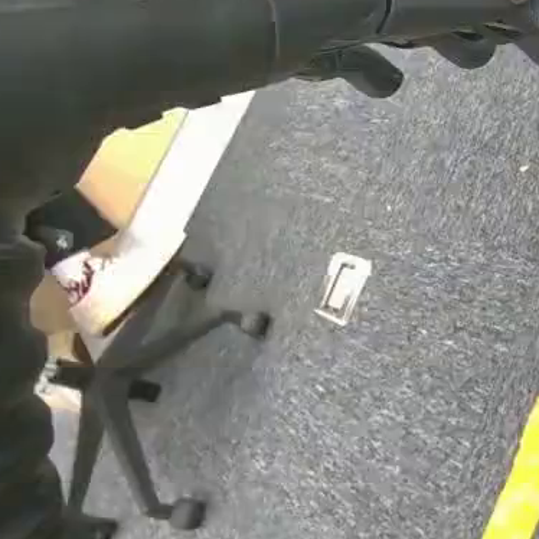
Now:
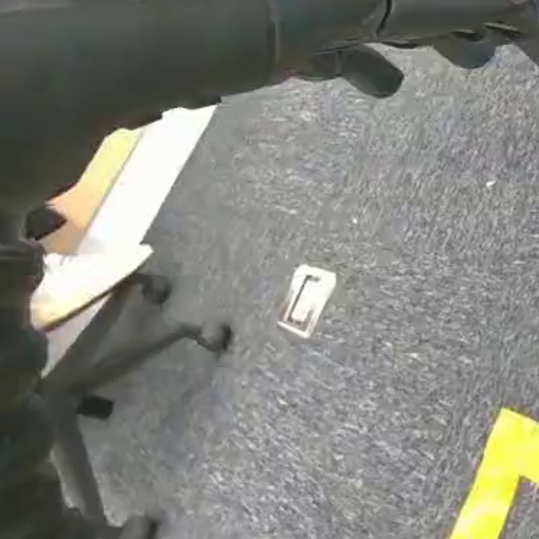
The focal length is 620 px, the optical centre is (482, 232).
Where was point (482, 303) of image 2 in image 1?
[517, 290]
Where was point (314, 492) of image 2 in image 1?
[353, 478]
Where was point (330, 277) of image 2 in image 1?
[366, 264]
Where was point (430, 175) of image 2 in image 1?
[463, 160]
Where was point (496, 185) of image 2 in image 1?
[530, 169]
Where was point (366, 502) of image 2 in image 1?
[404, 488]
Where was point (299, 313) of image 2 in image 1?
[335, 300]
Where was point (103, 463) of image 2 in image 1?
[152, 446]
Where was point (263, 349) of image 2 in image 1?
[301, 336]
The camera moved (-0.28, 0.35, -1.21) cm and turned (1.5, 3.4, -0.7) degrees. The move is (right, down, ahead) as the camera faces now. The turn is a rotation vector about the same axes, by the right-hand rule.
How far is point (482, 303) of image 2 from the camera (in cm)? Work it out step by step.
Match in image 1: (517, 290)
Lens distortion: small
Without the rotation = (517, 290) rotated by (-1.5, -3.4, 0.7) degrees = (479, 307)
Parallax in y = 307 - 303 = 4 px, too small to triangulate
Estimated depth ≈ 76.5 cm
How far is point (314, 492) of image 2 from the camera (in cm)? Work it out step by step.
Match in image 1: (353, 478)
Lens distortion: small
Without the rotation = (353, 478) rotated by (-1.5, -3.4, 0.7) degrees = (309, 499)
Parallax in y = 499 - 492 = 7 px, too small to triangulate
Estimated depth ≈ 81.4 cm
